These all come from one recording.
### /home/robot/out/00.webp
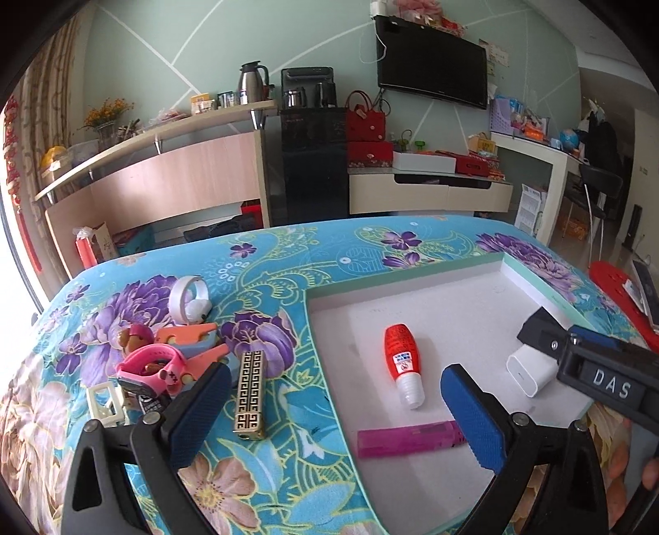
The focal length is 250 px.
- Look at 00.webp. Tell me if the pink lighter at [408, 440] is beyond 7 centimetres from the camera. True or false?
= true
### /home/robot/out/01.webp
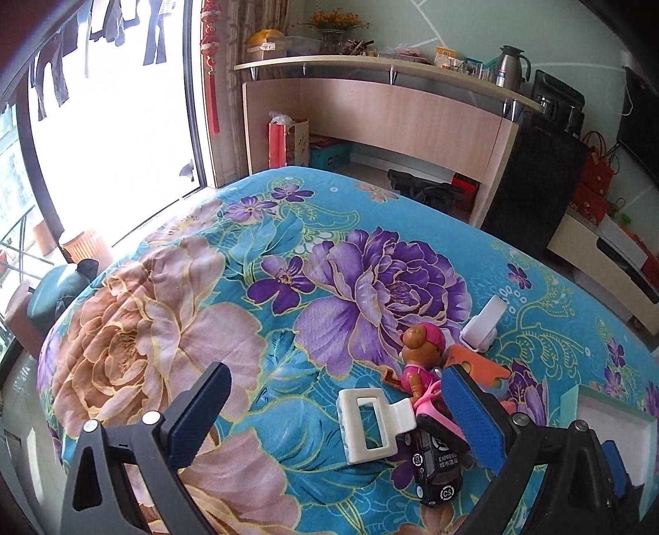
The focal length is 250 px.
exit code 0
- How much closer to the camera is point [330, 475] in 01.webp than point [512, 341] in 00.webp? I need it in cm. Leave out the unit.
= 7.1
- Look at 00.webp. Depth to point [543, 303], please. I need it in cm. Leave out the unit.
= 24.8
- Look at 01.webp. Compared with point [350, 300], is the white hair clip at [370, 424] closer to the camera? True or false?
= true
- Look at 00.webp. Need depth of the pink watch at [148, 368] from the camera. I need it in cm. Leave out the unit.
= 17.8
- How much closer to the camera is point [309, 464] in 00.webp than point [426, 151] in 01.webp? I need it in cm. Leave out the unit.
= 103.3
